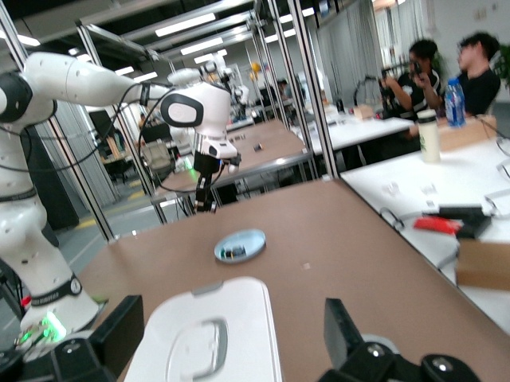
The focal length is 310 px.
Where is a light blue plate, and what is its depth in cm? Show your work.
Location: (252, 239)
Edge pixels: (216, 257), (265, 236)
Size in pixels = √((265 − 216)² + (257 − 236)²) = 53 px
Actual size ≈ 18.4 cm
Depth = focal length × actual size / size in pixels = 310 × 18.4 / 53 = 107.6 cm
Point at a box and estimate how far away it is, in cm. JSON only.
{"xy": [484, 262], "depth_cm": 63.2}
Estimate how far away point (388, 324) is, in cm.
60.1
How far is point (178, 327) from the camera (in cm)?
56.2
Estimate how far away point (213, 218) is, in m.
1.425
